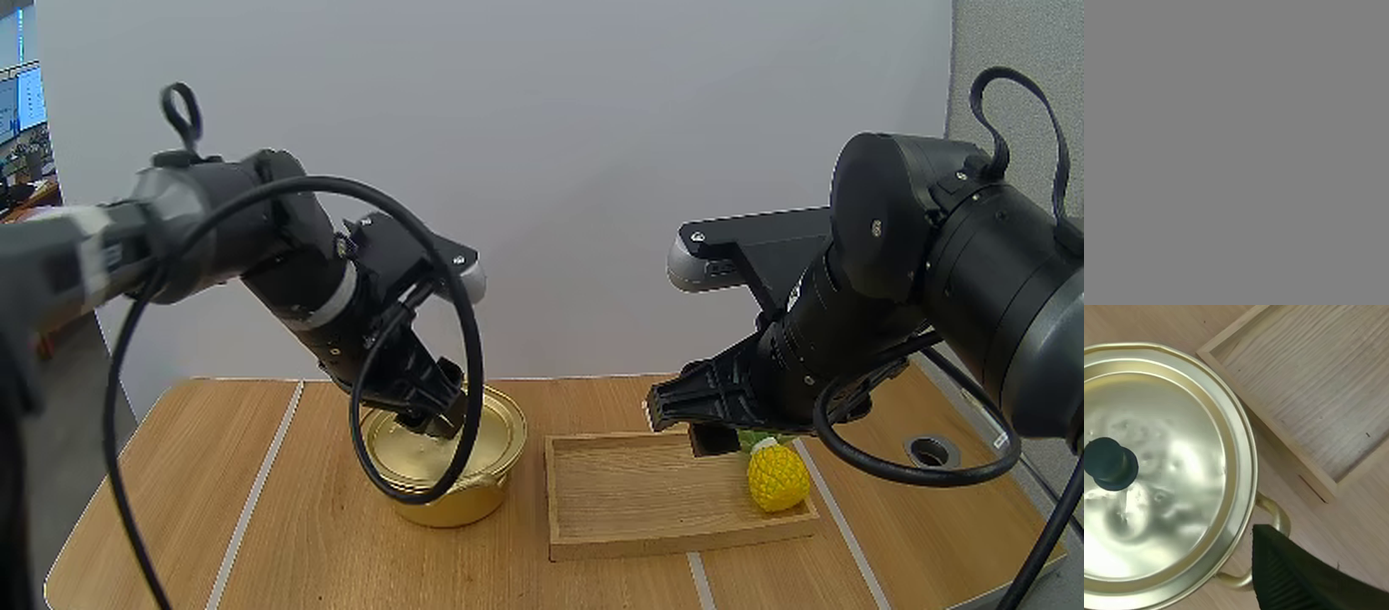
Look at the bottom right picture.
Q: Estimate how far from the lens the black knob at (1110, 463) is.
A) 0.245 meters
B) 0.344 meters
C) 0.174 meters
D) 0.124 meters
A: C
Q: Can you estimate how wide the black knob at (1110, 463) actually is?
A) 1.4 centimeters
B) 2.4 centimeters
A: B
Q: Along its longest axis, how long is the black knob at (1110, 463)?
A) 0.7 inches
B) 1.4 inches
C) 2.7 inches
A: B
